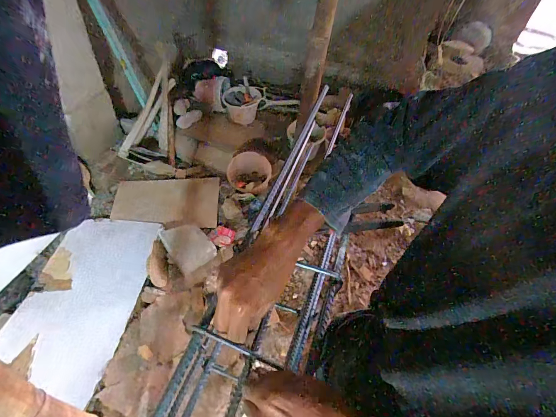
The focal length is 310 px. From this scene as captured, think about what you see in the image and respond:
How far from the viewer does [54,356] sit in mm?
1388

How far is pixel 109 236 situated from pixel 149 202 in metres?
0.30

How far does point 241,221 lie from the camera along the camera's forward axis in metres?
1.86

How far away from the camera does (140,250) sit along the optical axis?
1.81 m

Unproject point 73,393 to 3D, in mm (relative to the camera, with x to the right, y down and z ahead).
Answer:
(-900, 811, 1359)

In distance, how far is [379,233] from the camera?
447mm

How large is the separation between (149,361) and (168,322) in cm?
17.7

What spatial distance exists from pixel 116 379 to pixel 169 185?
96.1cm

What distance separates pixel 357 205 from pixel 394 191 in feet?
0.18

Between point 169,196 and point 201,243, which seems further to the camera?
point 169,196

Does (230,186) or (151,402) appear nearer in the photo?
(151,402)

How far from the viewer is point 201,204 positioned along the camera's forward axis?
6.089 feet

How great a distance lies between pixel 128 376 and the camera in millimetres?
1221

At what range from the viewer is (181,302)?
1.46 m

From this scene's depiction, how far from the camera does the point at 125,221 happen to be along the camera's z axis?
1.77 metres

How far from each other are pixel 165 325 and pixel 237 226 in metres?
0.69

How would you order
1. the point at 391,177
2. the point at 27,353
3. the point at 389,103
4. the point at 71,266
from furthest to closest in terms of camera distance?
1. the point at 71,266
2. the point at 27,353
3. the point at 391,177
4. the point at 389,103

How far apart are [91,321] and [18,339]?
0.923 feet

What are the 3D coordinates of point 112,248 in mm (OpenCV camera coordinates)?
(-927, 227, 1733)

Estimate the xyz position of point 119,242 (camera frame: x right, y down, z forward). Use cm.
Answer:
(-90.4, 19.5, 176.1)

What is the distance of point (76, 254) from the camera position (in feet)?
5.29

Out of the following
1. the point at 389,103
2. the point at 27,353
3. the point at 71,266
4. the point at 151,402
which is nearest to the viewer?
the point at 389,103
